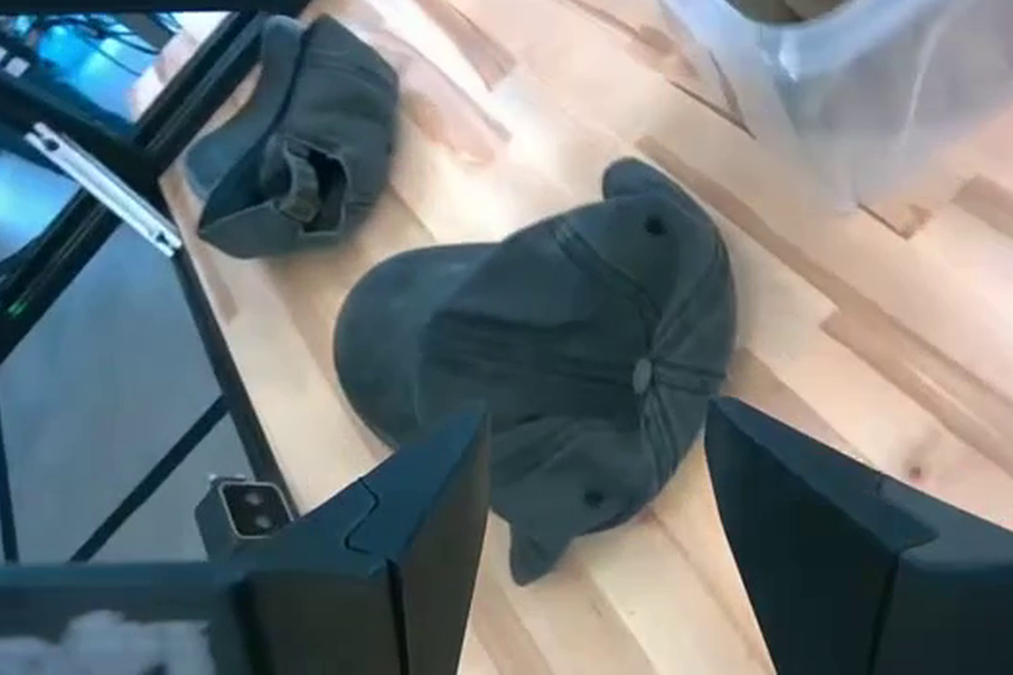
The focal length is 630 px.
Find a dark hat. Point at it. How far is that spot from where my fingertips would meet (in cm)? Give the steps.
Where the fingertips would meet: at (612, 435), depth ~ 10.9 cm
Dark hat: at (294, 195), depth ~ 41.5 cm
Forward = object depth - fingertip depth = 41.5 - 10.9 = 30.6 cm
Right of the fingertips ~ -18.1 cm
Down from the fingertips ~ -10.6 cm
Distance = sqrt(forward**2 + right**2 + down**2) = sqrt(30.6**2 + (-18.1)**2 + (-10.6)**2) = 37.1 cm
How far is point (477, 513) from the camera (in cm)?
9.1
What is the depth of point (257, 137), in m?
0.516
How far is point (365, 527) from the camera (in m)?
0.062
